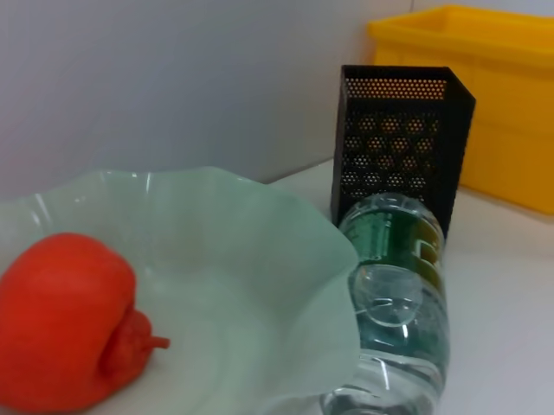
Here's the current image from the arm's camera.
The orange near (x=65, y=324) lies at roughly 8.8 in from the camera.
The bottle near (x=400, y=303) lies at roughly 9.3 in from the camera.
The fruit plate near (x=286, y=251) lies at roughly 11.5 in from the camera.
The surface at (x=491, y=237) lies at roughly 14.8 in from the camera.
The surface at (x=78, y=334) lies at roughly 8.9 in from the camera.
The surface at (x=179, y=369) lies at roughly 10.4 in from the camera.
